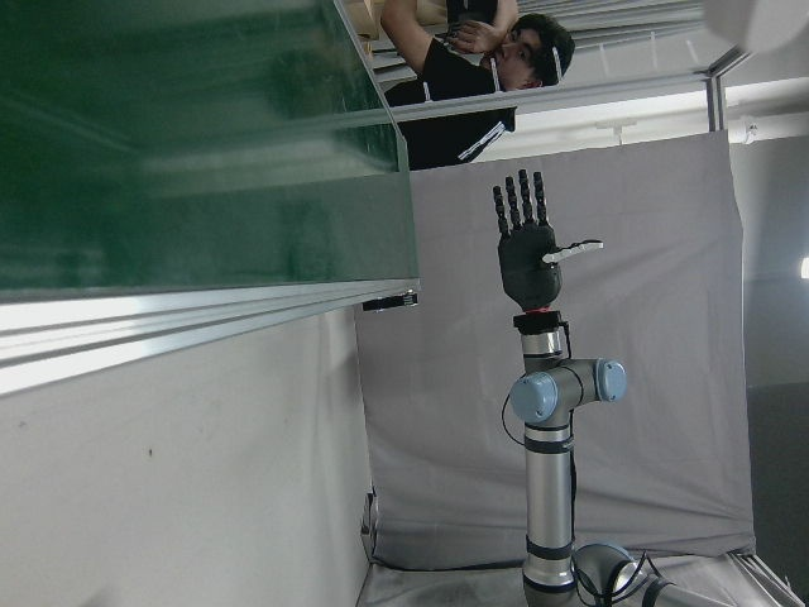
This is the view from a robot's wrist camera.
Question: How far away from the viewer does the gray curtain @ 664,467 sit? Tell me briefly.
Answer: Its depth is about 141.7 centimetres.

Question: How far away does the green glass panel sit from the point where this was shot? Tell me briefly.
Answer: The depth is 17.7 centimetres.

